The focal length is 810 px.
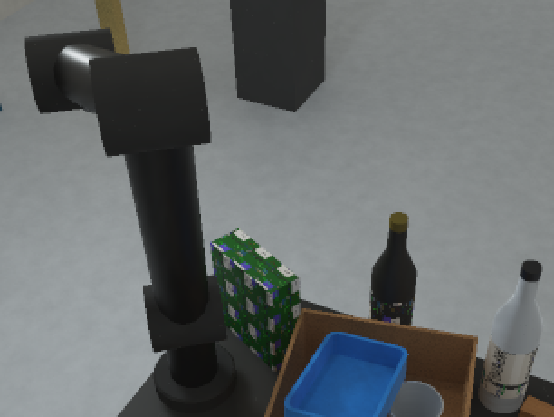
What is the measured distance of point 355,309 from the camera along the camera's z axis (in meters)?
2.474

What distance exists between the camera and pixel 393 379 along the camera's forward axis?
1.208 metres

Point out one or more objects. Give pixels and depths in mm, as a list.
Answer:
- bottle (513, 345): 1220 mm

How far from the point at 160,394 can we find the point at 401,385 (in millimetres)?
408

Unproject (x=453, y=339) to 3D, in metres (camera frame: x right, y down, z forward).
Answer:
(0.292, 0.217, 1.312)

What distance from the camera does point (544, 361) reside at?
227.7 centimetres

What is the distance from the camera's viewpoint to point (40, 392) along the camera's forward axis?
2.262 metres

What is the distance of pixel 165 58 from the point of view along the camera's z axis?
2.951ft

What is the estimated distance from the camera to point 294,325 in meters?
1.384

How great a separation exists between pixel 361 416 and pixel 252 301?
284mm

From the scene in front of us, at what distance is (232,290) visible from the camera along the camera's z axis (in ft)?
4.633

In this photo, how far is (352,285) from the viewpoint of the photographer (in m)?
2.557

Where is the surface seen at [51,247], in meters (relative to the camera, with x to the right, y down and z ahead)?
(-0.755, 0.134, 2.755)
